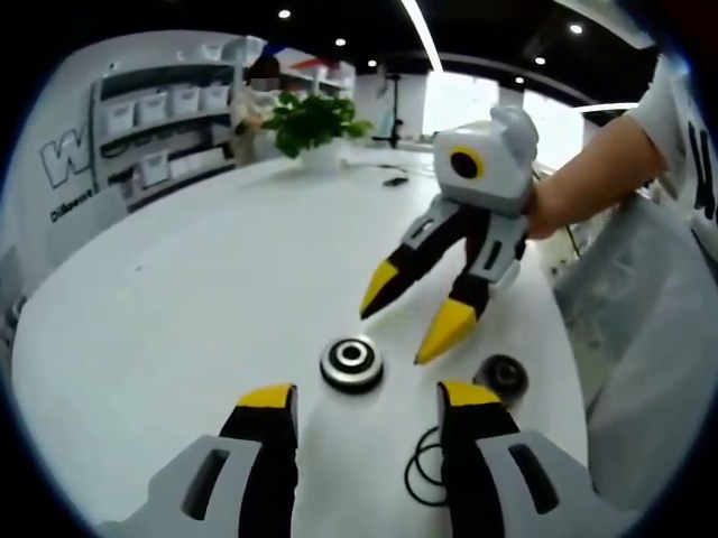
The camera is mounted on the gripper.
**I'd like the distance from the camera to the spot at pixel <327, 73>. I need it in m. Return JSON.**
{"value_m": 2.76}

**Can you tell how far the spot at pixel <406, 371> is from the camera in m? Return JSON.**
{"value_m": 0.16}

**Looking at this photo, is the spot at pixel <159, 265> or the spot at pixel <258, 311> farther from where the picture was taken? Return JSON.**
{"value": "spot at pixel <159, 265>"}

**Give the depth of the spot at pixel <228, 94> relative to the camera. I need it in m. Return JSON.**
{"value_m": 1.51}

**What's the range from the camera to the spot at pixel <204, 159> in m? Return JSON.**
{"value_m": 1.82}

**I need to know: is the spot at pixel <458, 90> over 7.9 metres from the camera? Return JSON.**
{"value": false}

**Between the spot at pixel <258, 311> and the spot at pixel <327, 73>, what's the distance in m? Return JSON.**
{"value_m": 4.17}

